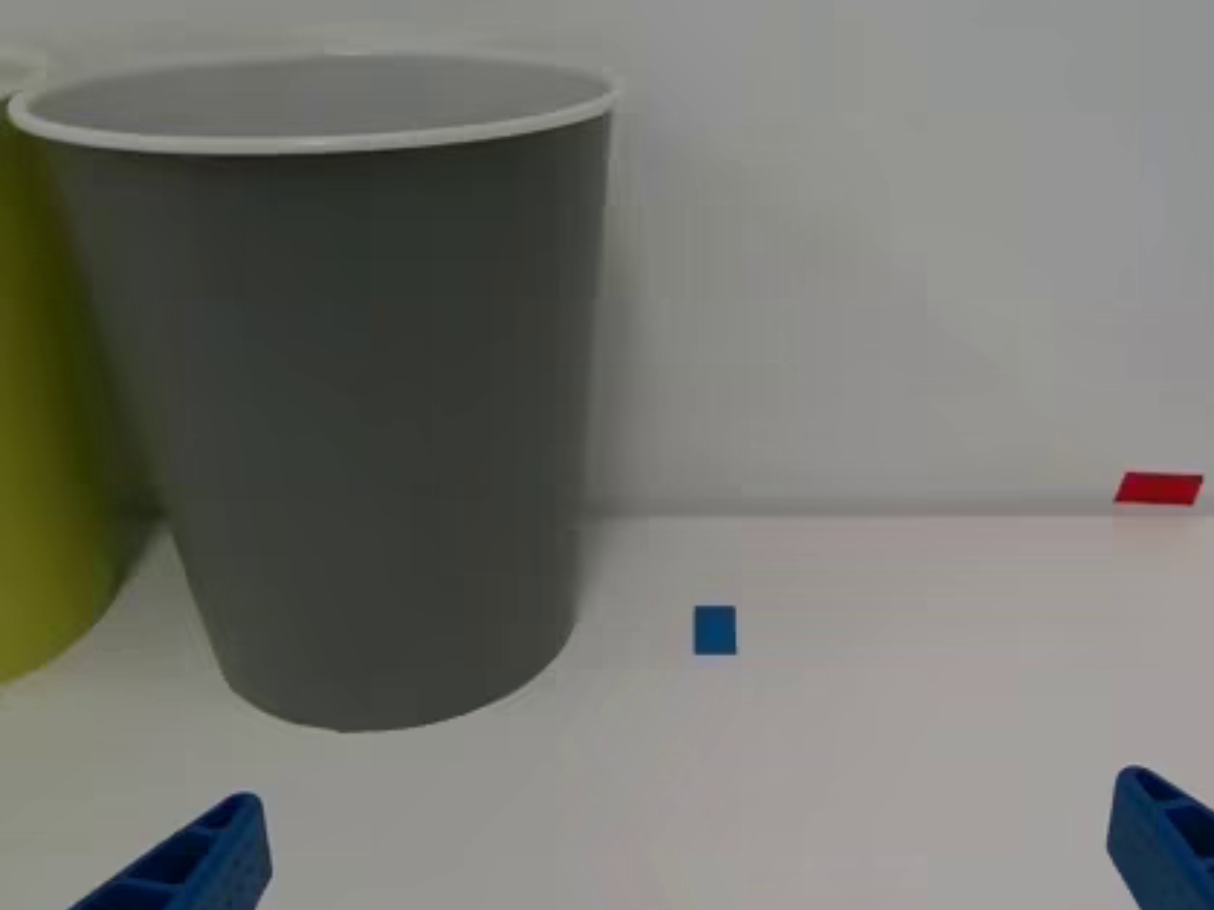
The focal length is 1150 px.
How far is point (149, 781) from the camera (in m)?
0.417
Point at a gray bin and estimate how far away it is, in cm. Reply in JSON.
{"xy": [354, 363], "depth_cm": 36.0}
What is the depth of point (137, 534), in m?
0.570
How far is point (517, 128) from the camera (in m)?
0.345
